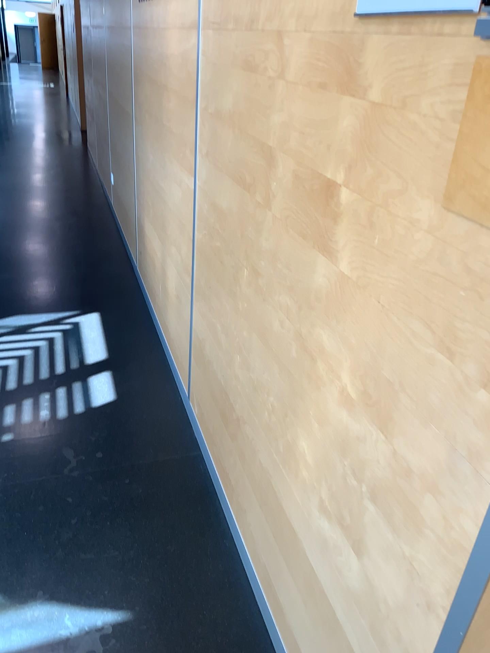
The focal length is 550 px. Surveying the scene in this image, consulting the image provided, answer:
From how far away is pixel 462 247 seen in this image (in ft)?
2.29

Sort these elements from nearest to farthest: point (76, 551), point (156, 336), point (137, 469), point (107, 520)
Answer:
point (76, 551) < point (107, 520) < point (137, 469) < point (156, 336)

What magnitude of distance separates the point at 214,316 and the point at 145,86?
167cm

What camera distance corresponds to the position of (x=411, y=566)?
2.83 feet

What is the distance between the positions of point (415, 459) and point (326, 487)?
1.17 feet

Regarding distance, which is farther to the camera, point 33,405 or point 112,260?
point 112,260

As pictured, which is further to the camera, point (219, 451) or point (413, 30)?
point (219, 451)

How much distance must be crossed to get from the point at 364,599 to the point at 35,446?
1620 millimetres

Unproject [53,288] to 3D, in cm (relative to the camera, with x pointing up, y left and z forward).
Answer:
(20, 125, 359)

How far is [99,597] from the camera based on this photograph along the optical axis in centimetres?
165

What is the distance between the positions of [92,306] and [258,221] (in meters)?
2.21

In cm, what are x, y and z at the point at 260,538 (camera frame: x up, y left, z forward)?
(-64, -5, 160)

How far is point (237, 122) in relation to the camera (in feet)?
5.02

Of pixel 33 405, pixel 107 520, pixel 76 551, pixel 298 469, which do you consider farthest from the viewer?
pixel 33 405

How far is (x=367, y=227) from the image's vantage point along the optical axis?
3.00 ft

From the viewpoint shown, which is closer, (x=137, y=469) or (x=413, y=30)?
(x=413, y=30)

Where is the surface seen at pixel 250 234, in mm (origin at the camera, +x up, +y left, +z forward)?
(231, -17, 1488)

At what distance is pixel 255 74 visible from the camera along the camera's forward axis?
4.48 ft

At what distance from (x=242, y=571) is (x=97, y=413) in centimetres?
103

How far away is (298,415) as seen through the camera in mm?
1264

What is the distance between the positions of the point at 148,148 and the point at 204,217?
130 cm

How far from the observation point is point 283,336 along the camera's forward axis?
1.32 m

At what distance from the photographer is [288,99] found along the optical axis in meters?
1.18
